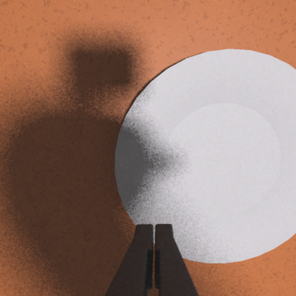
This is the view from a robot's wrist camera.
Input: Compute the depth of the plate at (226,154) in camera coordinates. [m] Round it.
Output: 0.21 m
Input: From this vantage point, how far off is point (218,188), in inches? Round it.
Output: 8 in
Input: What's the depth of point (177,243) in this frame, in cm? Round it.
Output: 21 cm
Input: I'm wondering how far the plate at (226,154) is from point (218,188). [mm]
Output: 34 mm
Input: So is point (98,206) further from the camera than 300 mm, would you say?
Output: No
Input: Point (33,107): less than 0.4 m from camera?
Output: Yes
